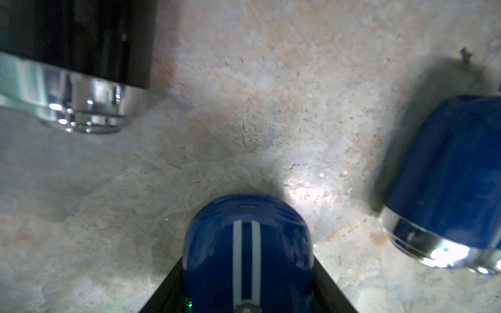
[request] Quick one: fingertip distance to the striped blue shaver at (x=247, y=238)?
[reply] 1.6 inches away.
